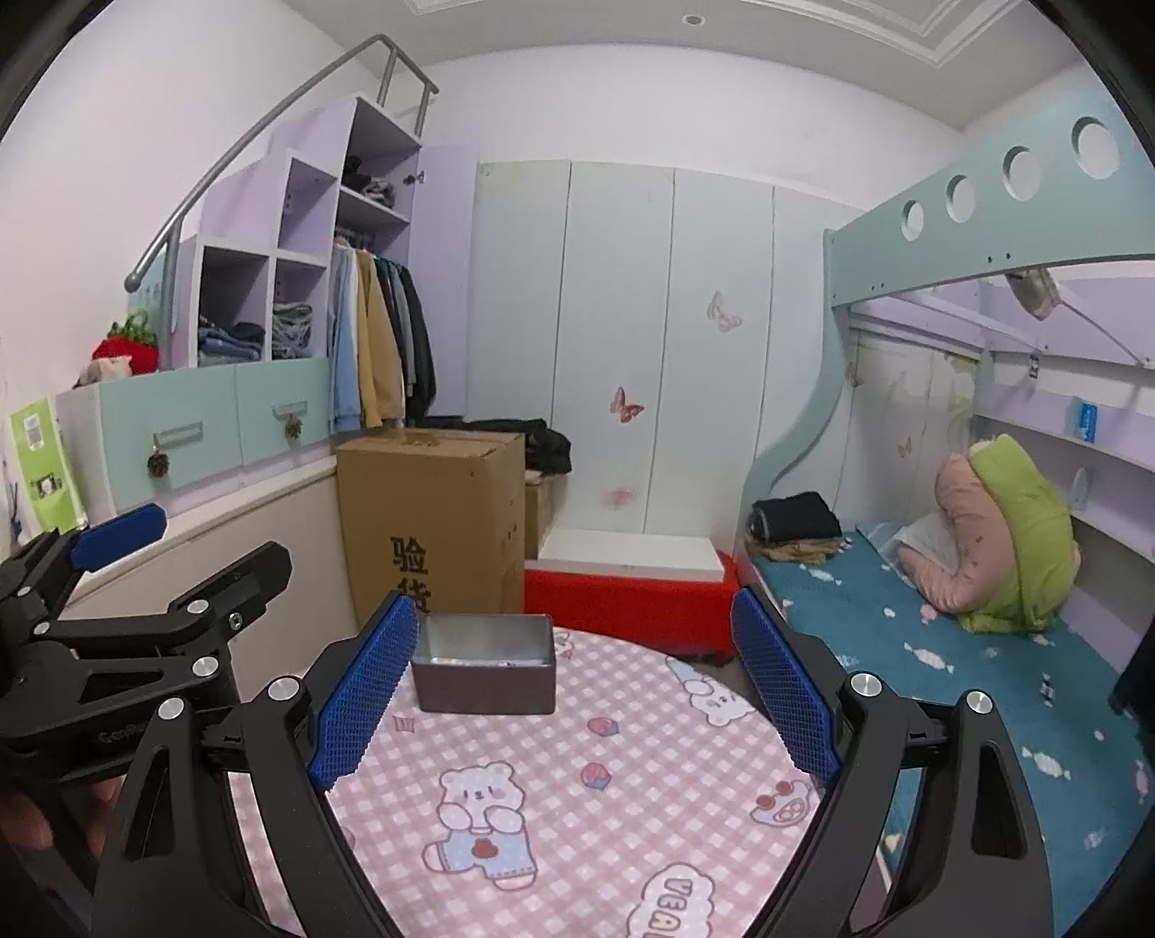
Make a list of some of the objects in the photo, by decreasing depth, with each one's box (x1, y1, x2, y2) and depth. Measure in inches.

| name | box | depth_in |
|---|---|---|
| white foam board | [526, 527, 725, 582] | 60.8 |
| large cardboard box | [525, 470, 562, 560] | 60.1 |
| folded dark clothes | [413, 416, 572, 475] | 59.0 |
| red storage bench | [525, 552, 740, 657] | 57.4 |
| folded dark clothes | [747, 491, 842, 545] | 56.5 |
| hanging yellow jacket | [357, 251, 405, 427] | 49.1 |
| large cardboard box | [336, 429, 525, 624] | 41.7 |
| gray metal box | [411, 614, 556, 715] | 19.5 |

